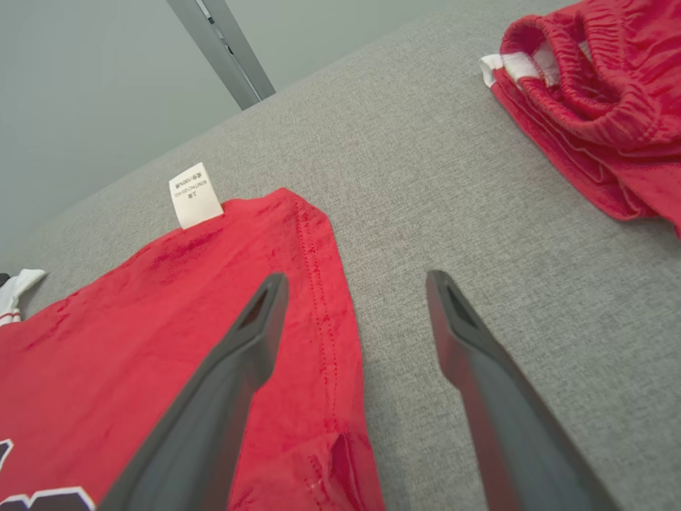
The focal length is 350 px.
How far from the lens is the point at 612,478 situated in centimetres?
10.8

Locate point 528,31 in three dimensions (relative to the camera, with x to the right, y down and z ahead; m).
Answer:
(0.101, -0.120, 0.182)

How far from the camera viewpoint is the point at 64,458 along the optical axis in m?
0.179

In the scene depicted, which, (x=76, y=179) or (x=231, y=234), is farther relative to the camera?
(x=76, y=179)

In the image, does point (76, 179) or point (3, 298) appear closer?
point (3, 298)

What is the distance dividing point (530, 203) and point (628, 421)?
3.83 inches

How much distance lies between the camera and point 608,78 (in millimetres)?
141

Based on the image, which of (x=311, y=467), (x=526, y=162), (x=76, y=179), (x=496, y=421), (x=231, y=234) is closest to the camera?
(x=496, y=421)

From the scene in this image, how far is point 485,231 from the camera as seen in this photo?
0.548 feet

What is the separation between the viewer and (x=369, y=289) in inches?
6.77

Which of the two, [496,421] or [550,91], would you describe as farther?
[550,91]

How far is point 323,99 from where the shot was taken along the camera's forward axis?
0.995ft

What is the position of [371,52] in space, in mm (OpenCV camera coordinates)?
(31, -199, 339)

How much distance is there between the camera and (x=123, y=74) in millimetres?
578

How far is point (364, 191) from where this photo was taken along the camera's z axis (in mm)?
210

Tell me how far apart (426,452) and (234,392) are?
90 mm

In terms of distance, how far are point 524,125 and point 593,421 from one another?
0.149 meters

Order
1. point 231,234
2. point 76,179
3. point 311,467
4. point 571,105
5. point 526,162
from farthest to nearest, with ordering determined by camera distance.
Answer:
point 76,179 → point 231,234 → point 526,162 → point 571,105 → point 311,467

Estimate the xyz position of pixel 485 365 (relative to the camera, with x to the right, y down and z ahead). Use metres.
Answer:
(0.030, 0.023, 0.073)

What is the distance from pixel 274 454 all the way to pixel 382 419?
0.149 feet

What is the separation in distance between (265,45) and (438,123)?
19.95 inches

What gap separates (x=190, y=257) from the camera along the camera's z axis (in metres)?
0.213

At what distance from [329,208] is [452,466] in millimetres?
145
